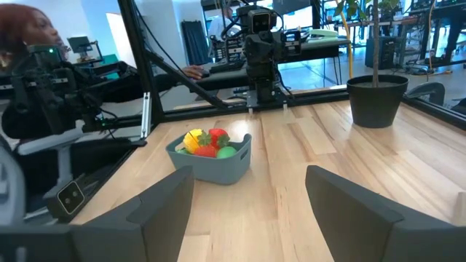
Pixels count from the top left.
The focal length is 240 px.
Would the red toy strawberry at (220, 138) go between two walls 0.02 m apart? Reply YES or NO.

NO.

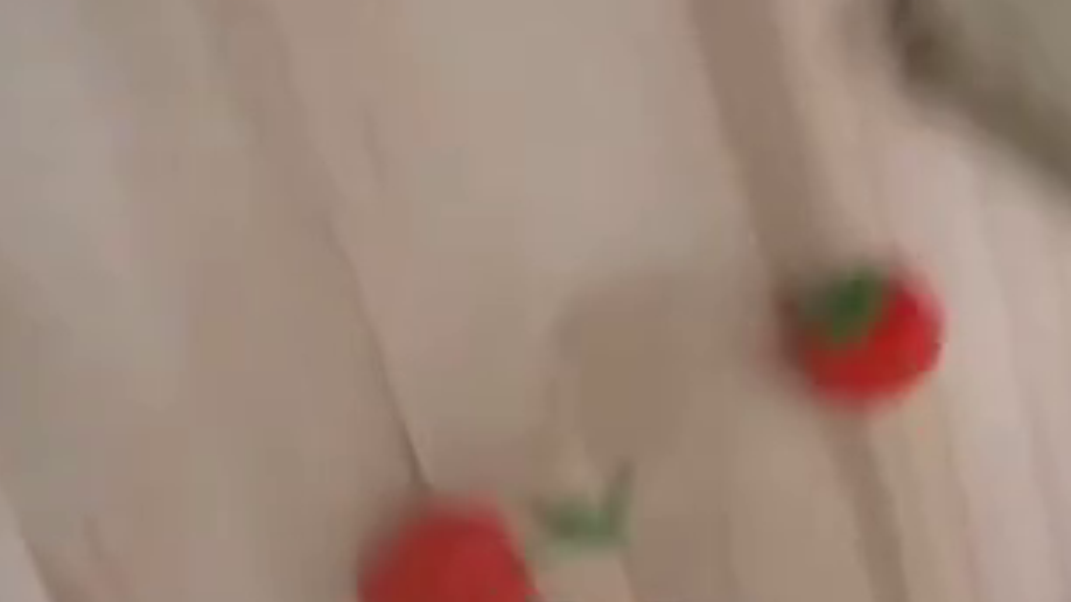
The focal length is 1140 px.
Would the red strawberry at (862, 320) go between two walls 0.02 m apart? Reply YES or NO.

NO.

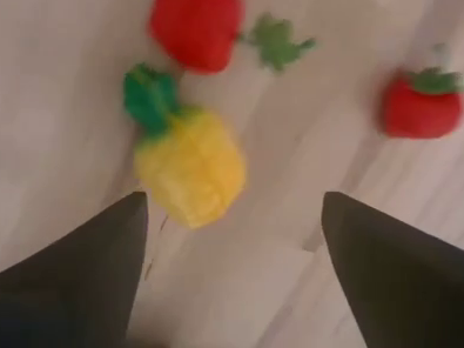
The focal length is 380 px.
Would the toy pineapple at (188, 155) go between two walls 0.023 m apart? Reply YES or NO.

NO.

